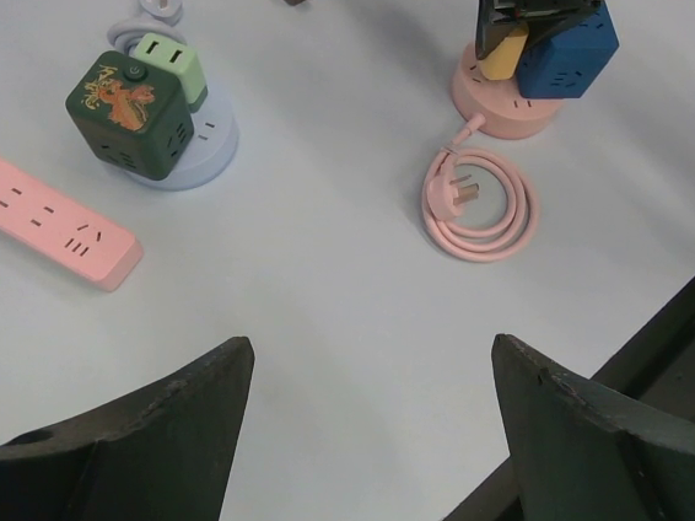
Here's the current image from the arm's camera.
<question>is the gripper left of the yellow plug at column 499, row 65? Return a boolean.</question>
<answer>true</answer>
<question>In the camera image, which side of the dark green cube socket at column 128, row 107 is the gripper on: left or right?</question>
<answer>right</answer>
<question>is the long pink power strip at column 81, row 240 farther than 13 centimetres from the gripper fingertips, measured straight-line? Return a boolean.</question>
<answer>true</answer>
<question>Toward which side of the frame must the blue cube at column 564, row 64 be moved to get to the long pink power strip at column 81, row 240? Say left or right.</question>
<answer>left</answer>
